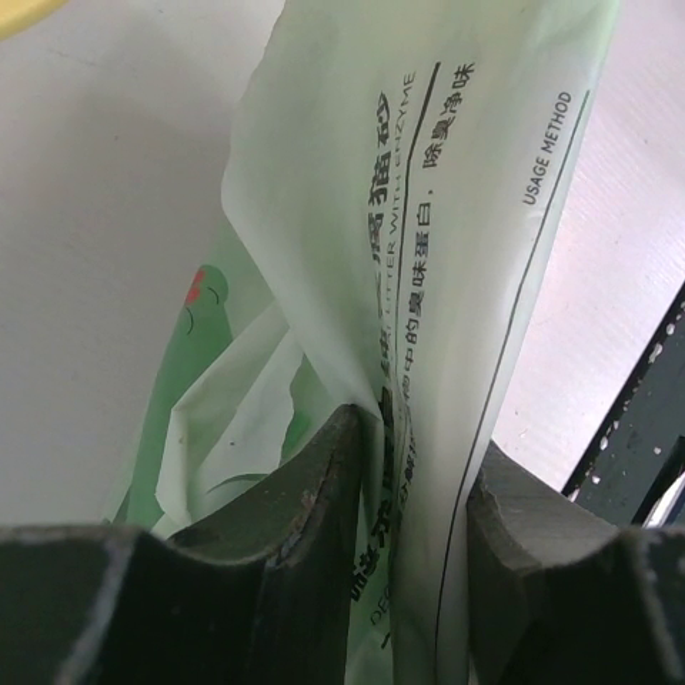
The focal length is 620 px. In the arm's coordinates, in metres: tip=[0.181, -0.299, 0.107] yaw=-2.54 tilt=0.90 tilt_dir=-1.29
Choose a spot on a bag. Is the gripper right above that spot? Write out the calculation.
Bag: at (415, 107)
Spot straight below the gripper: (311, 379)
Error right in the picture ≈ -0.010 m, after correcting for the viewing angle (in raw pixels, the point is right of the landing spot)
Error up in the picture ≈ 0.064 m
Picture right, in the arm's axes = (cos(yaw), sin(yaw)) = (cos(-2.54), sin(-2.54)) = (-0.824, -0.566)
Picture up, in the arm's axes = (-sin(yaw), cos(yaw)) = (0.566, -0.824)
Move = error right × picture right + error up × picture up = -0.010 × (-0.824, -0.566) + 0.064 × (0.566, -0.824) = (0.044, -0.047) m
New position = tip + move = (0.181, -0.299) + (0.044, -0.047) = (0.225, -0.346) m
Length of the move = √(0.044² + (-0.047)²) = 0.064 m
Lined up (within 0.02 m)? 0.064 ≥ 0.02, so no
